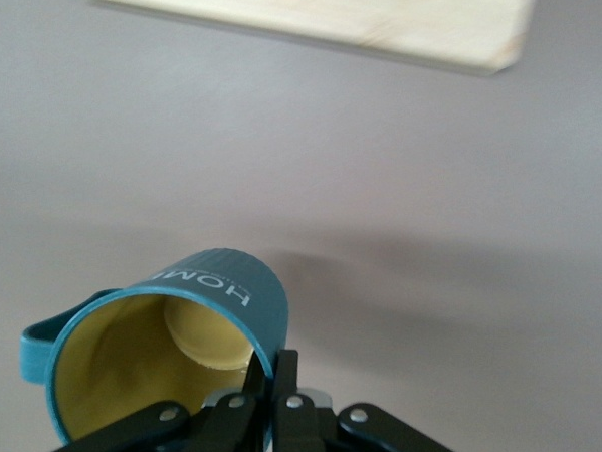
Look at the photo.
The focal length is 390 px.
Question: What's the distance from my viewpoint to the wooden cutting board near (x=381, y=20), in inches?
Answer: 11 in

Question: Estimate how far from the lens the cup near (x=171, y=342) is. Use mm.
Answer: 220 mm

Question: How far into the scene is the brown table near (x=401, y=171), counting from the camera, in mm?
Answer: 315 mm

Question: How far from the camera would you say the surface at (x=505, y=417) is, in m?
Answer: 0.35 m

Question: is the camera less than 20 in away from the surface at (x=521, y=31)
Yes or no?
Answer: Yes

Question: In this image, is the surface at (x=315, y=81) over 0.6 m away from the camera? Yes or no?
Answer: No

